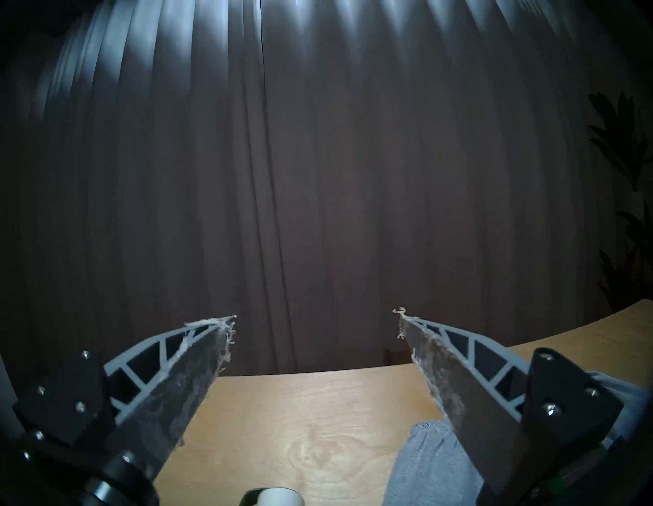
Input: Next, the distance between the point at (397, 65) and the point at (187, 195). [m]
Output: 1.11m
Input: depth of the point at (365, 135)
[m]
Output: 1.04m
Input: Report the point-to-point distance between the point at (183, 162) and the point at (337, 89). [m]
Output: 0.76m
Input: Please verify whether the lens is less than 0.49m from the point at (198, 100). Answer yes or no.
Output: No
